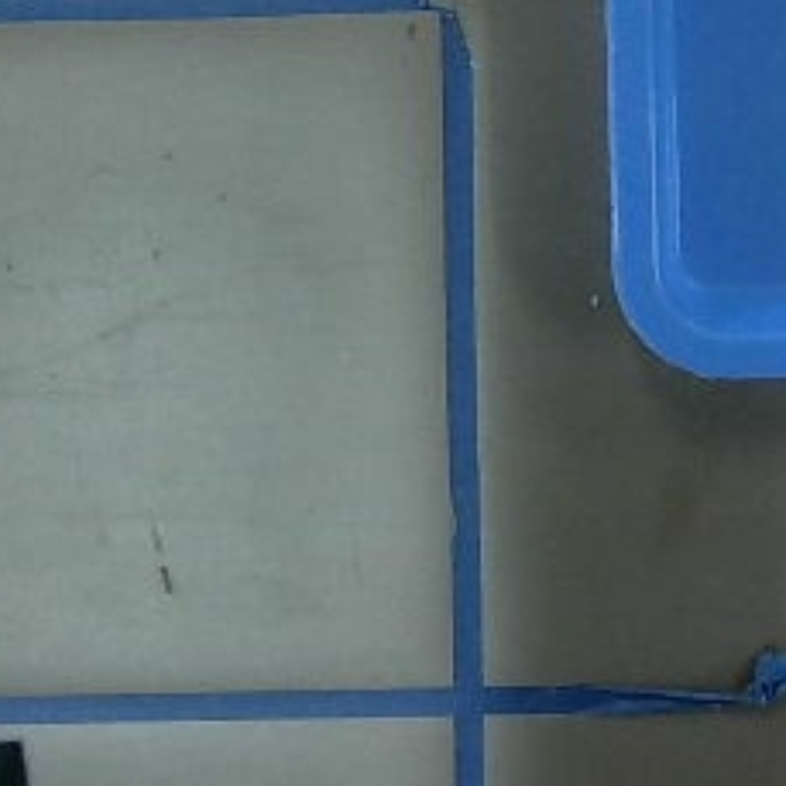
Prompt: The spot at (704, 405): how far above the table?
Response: 0.0 inches.

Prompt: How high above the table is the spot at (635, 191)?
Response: 1.3 inches.

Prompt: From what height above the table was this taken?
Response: 20.7 inches.

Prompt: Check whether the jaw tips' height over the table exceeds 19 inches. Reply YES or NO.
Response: NO.

